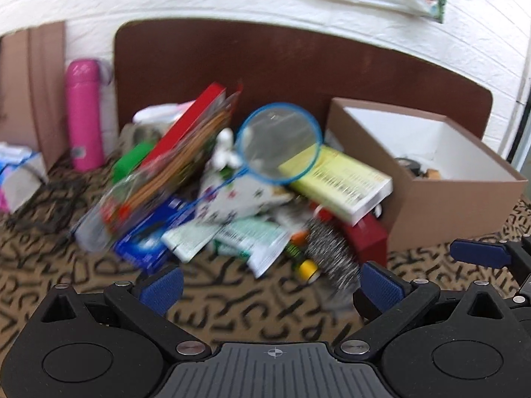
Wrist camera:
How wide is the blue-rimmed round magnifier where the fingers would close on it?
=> 9.9 cm
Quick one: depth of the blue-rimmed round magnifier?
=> 34.1 cm
